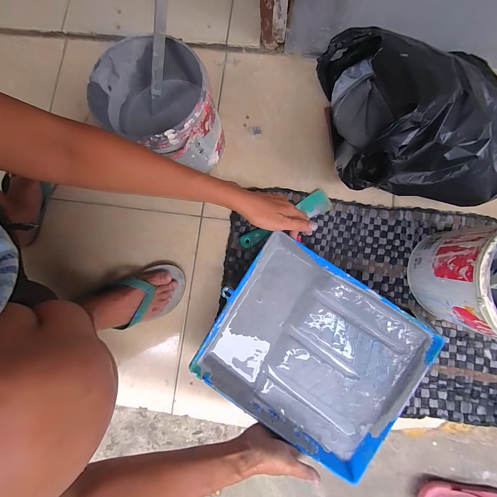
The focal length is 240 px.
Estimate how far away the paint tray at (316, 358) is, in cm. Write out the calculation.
Opposite edges: (226, 299), (401, 413)
True size ≈ 37.0 cm
Size in pixels = √((401 − 226)² + (413 − 299)²) = 209 px
Distance = focal length × true size ÷ size in pixels = 240 × 37.0 ÷ 209 = 42.5 cm
